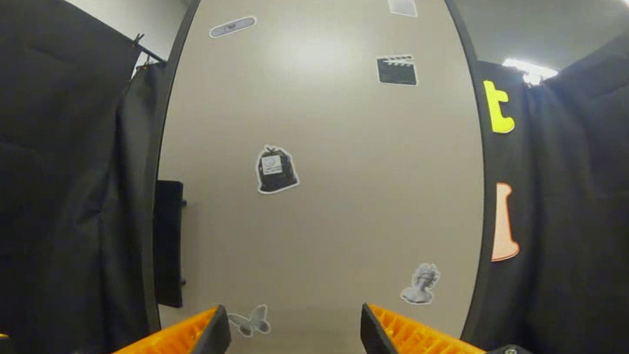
(1) I wonder if point (502, 174) is further away from the camera than the cabinet door seen at (327, 214).
A) No
B) Yes
Solution: B) Yes
(2) Which is the closer of the two, the dark vertical handle seen at (168, 243) or point (104, 230)?
A) the dark vertical handle seen at (168, 243)
B) point (104, 230)
Solution: A) the dark vertical handle seen at (168, 243)
(3) What's the camera depth reading for point (324, 55)?
A) 16 cm
B) 53 cm
C) 29 cm
Solution: C) 29 cm
(4) How far is the dark vertical handle seen at (168, 243) located from the cabinet door seen at (327, 214)?
A) 17 cm
B) 9 cm
C) 64 cm
D) 33 cm
Solution: A) 17 cm
